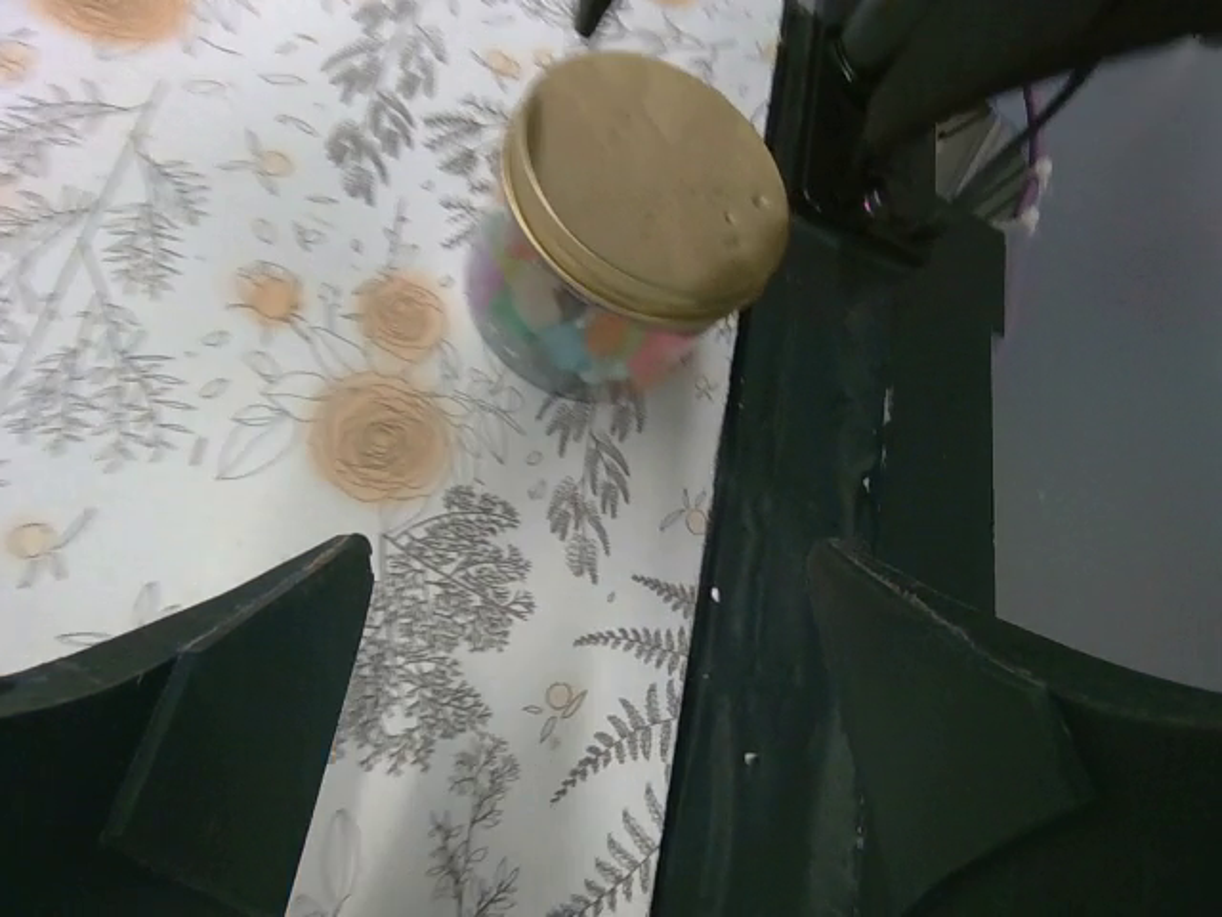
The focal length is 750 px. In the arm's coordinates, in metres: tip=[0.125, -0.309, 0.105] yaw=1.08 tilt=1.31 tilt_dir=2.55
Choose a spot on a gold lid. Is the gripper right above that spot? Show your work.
Gold lid: pixel (642, 186)
Going straight down, the gripper lands at: (493, 627)
Error right in the picture ≈ 0.015 m
Error up in the picture ≈ 0.104 m
Picture right, in the arm's axes = (cos(yaw), sin(yaw)) = (cos(1.08), sin(1.08)) = (0.471, 0.882)
Picture up, in the arm's axes = (-sin(yaw), cos(yaw)) = (-0.882, 0.471)
Move = error right × picture right + error up × picture up = 0.015 × (0.471, 0.882) + 0.104 × (-0.882, 0.471) = (-0.085, 0.062) m
New position = tip + move = (0.125, -0.309) + (-0.085, 0.062) = (0.040, -0.247) m
Length of the move = √((-0.085)² + 0.062²) = 0.105 m
Lined up (within 0.02 m)? 0.105 ≥ 0.02, so no
